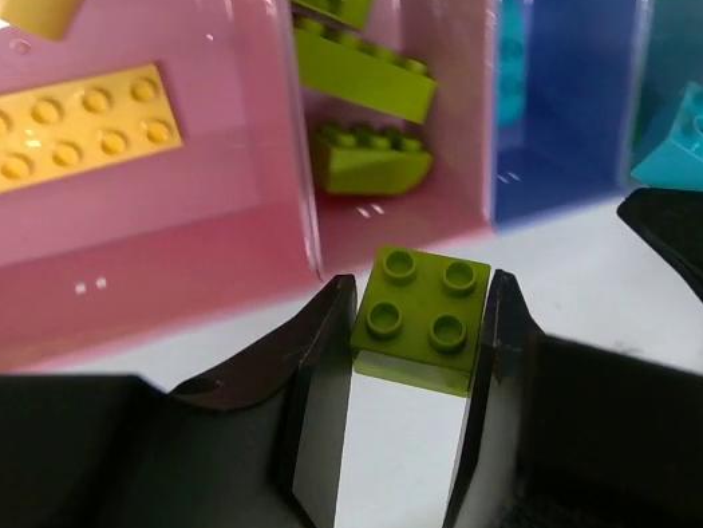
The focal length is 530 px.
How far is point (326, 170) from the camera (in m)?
0.220
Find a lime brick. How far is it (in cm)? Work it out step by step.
Pixel: (415, 334)
Edges: (406, 383), (432, 254)
Size in pixels = √((432 − 406)² + (383 − 254)²) = 132 px
True size ≈ 3.4 cm
Distance from the camera = focal length × true size / size in pixels = 530 × 3.4 / 132 = 13.7 cm
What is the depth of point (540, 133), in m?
0.281
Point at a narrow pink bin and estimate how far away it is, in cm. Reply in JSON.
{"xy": [118, 252], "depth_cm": 21.1}
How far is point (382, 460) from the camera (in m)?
0.352
